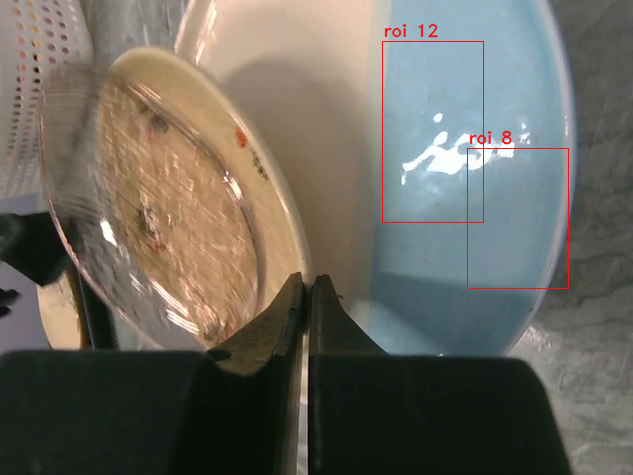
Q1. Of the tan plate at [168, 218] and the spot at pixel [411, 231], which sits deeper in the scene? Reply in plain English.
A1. The more distant is the tan plate at [168, 218].

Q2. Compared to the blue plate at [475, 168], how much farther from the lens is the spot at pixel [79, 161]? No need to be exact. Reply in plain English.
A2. Close to 2 in.

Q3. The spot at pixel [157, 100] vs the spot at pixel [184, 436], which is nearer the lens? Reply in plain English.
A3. The nearer one is the spot at pixel [184, 436].

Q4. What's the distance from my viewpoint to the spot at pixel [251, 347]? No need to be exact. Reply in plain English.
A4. Its depth is about 3 in.

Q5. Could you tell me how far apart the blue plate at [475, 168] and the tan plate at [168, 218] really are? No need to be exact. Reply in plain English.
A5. roughly 6 in

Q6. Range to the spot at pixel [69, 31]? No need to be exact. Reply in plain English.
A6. Its depth is about 15 in.

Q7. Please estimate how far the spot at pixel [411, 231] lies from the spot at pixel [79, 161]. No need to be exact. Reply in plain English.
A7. Around 7 in, point to point.

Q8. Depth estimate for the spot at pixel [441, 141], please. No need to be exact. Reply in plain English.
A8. Maybe 6 in.

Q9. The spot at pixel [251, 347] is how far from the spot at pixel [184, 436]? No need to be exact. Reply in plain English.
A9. I'd say 2 in.

